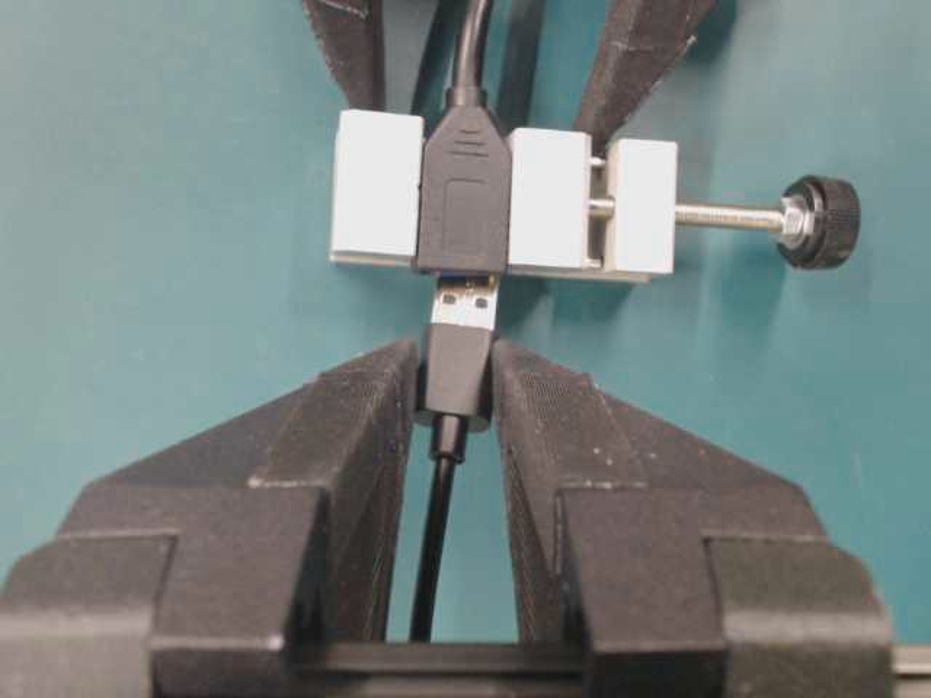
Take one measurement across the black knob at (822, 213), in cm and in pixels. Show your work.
Physical span ~ 1.9 cm
Edges: (815, 267), (827, 178)
Span in pixels = sqrt((827 - 815)**2 + (267 - 178)**2) = 90 px
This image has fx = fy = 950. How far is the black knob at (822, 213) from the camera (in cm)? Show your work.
Distance from the camera = focal length * physical span / span in pixels = 950 * 1.9 / 90 = 20.1 cm
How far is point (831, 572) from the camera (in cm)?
7.4
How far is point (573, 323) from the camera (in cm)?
20.6
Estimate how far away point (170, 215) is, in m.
0.190
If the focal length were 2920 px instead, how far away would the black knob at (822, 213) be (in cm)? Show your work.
Distance from the camera = focal length * physical span / span in pixels = 2920 * 1.9 / 90 = 61.6 cm
